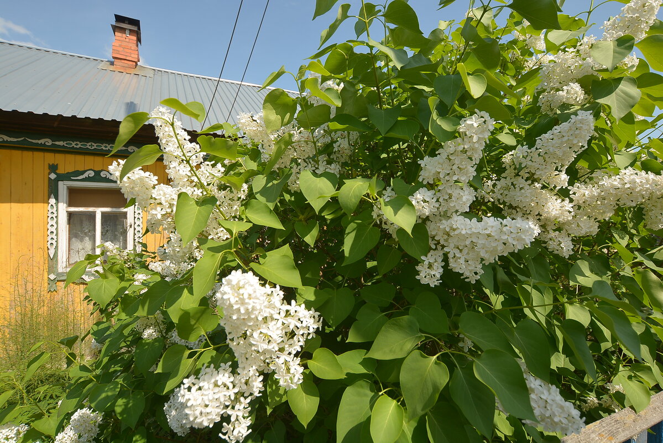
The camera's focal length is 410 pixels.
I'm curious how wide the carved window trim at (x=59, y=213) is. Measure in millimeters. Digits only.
1036
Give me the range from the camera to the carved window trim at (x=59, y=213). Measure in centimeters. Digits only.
431.5
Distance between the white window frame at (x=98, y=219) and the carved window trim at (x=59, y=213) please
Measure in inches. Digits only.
14.1
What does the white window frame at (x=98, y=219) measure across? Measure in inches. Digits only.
33.6
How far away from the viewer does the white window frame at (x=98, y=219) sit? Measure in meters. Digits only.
4.468
